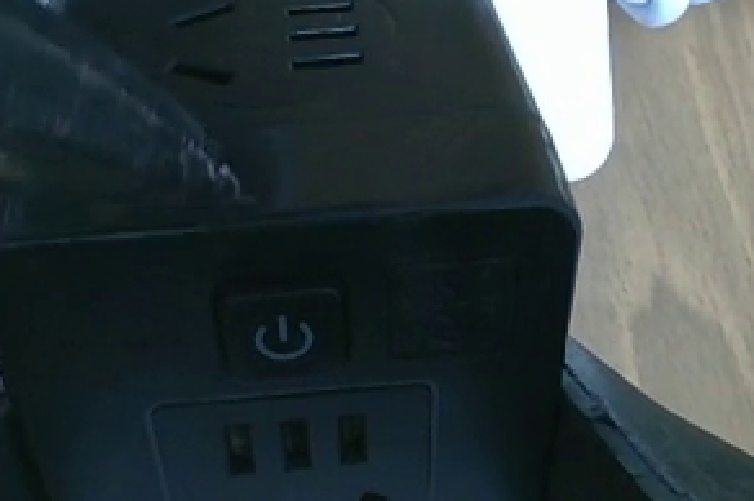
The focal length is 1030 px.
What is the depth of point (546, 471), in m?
0.123
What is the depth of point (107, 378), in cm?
10.6
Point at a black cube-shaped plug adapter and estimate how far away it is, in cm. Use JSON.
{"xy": [300, 378], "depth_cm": 10.8}
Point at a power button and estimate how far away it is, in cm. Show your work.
Location: (277, 331)
Edges: (220, 335), (344, 328)
Span in the image = √((344 - 220)² + (335 - 328)²) = 124 px
Actual span ≈ 1.3 cm
Depth = focal length · actual span / span in the image = 1030 · 1.3 / 124 = 10.8 cm
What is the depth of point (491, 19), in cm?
12.6
